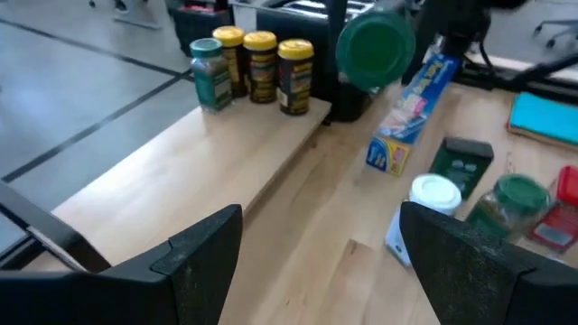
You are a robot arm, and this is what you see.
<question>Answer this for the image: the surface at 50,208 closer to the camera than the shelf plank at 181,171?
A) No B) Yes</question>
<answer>A) No</answer>
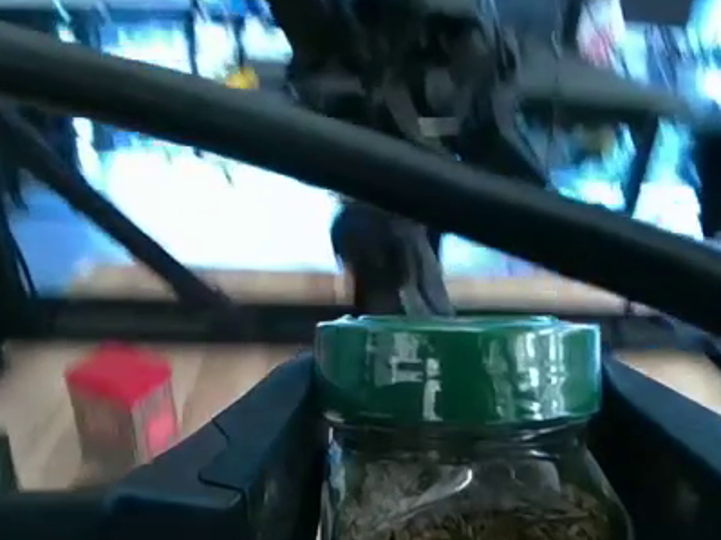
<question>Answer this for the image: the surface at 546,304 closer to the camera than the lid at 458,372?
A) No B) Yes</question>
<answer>A) No</answer>
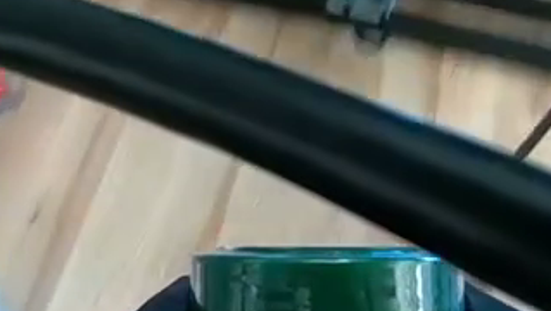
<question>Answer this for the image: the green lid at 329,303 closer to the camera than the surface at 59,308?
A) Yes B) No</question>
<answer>A) Yes</answer>
